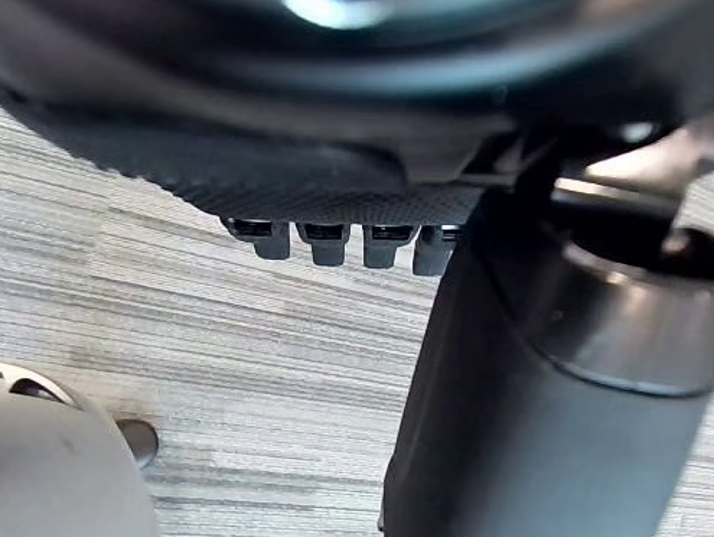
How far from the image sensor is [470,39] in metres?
0.043

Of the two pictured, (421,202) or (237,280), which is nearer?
(421,202)

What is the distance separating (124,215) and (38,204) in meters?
0.095

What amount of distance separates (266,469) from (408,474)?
0.543m

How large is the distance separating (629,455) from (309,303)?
58.4 centimetres

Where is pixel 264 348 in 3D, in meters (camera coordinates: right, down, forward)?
(-0.127, 0.110, 0.580)

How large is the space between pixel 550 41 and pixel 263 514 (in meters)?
0.597

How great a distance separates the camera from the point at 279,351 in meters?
0.585

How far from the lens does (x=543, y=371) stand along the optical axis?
46mm

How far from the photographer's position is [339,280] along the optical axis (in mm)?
646

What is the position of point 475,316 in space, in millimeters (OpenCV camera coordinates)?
(15, 6, 53)

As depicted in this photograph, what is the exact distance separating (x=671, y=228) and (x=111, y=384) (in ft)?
1.927

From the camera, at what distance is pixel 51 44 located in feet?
0.152

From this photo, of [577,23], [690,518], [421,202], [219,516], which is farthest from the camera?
[690,518]

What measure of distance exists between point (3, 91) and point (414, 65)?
0.047m

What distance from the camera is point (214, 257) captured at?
59.9cm

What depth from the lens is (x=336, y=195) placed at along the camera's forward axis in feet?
0.218

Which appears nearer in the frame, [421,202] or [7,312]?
[421,202]

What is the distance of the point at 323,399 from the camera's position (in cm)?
58.3

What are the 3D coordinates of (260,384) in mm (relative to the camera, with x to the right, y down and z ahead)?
(-130, 156, 564)

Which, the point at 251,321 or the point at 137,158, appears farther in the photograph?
the point at 251,321

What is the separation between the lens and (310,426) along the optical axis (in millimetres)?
566

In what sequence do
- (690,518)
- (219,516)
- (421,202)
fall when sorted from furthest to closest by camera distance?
(690,518)
(219,516)
(421,202)
